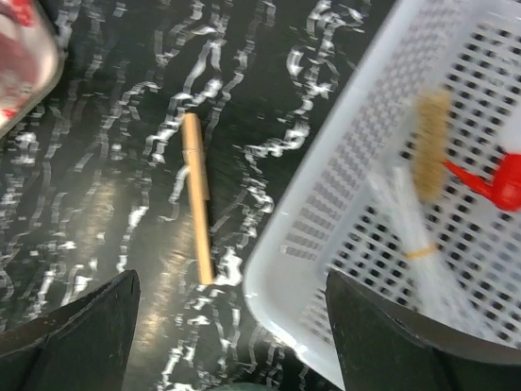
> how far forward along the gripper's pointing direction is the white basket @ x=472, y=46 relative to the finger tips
9.5 inches
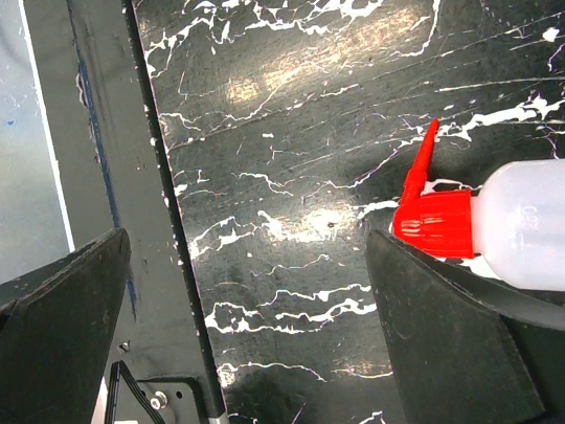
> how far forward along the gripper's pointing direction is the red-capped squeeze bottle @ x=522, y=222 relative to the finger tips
0.7 inches
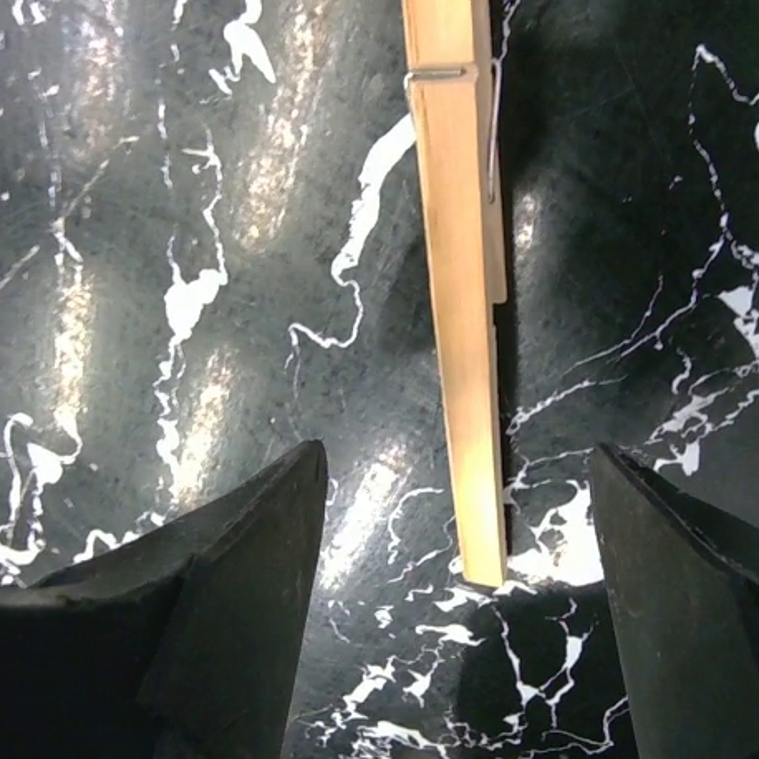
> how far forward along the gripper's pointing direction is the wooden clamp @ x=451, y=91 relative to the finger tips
1.1 inches
